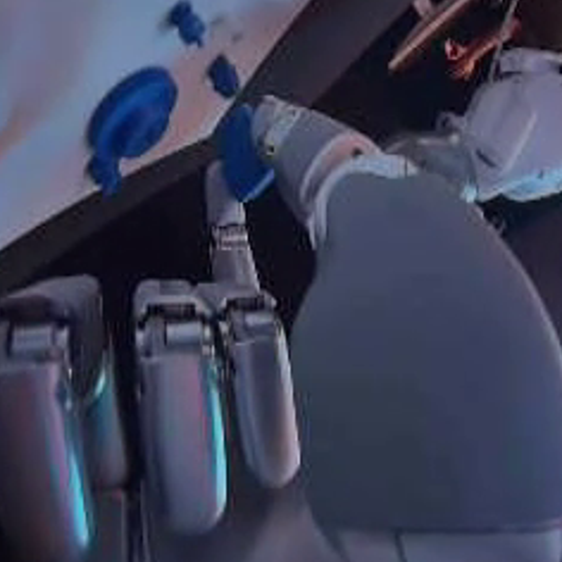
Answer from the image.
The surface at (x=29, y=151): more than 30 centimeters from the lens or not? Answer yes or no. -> no
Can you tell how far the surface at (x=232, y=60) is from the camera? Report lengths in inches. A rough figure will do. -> 9 inches
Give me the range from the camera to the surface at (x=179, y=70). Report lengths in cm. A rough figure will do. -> 19 centimeters
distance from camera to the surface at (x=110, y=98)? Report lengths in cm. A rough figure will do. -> 15 centimeters
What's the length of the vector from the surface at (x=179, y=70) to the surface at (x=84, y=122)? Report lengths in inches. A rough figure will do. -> 3 inches
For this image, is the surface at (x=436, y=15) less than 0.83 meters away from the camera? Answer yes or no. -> no
